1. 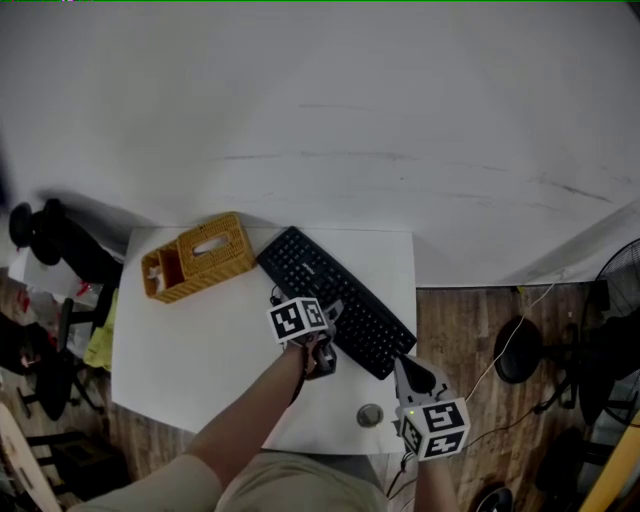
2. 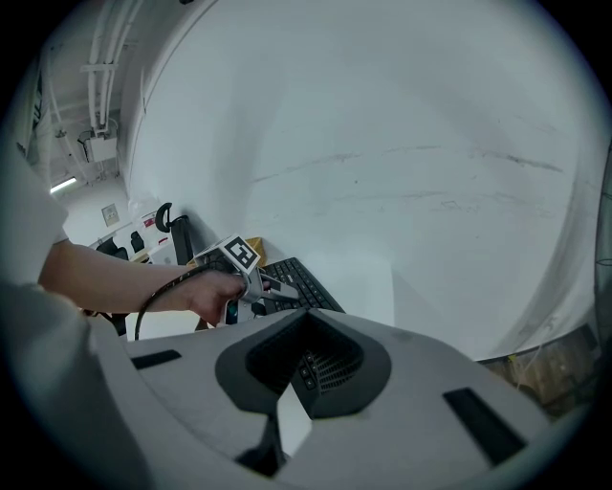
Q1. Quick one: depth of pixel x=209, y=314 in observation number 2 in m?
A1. 0.186 meters.

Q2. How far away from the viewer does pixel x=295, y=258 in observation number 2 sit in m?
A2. 0.522 meters.

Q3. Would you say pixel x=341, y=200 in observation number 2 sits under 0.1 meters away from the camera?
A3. No.

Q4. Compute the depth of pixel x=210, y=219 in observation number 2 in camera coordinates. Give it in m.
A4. 0.636 meters.

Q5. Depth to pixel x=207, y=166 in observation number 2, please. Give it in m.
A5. 0.493 meters.

